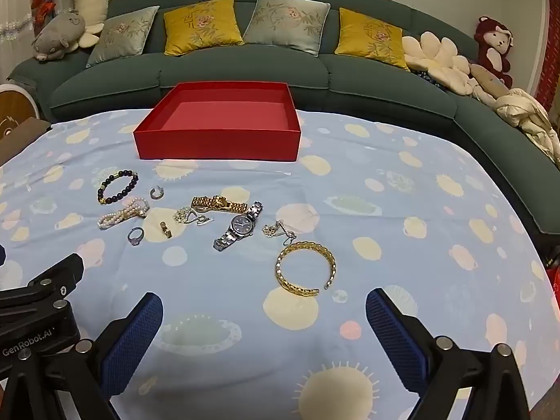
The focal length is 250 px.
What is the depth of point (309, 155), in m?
0.36
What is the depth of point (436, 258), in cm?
23.9
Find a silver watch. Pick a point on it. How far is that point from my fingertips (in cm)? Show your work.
Where the fingertips would meet: at (264, 287), depth: about 12.9 cm
Silver watch: at (242, 225), depth: about 25.8 cm
Ahead = object depth - fingertip depth = 25.8 - 12.9 = 12.9 cm
Right of the fingertips: about -2.1 cm
Down from the fingertips: about -3.0 cm
Distance = sqrt(ahead^2 + right^2 + down^2) = sqrt(12.9^2 + (-2.1)^2 + (-3.0)^2) = 13.4 cm
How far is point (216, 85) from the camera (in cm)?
47.5
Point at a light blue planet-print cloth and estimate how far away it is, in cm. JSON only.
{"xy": [253, 380], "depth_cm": 15.9}
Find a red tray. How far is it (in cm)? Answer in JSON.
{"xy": [224, 119], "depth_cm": 44.0}
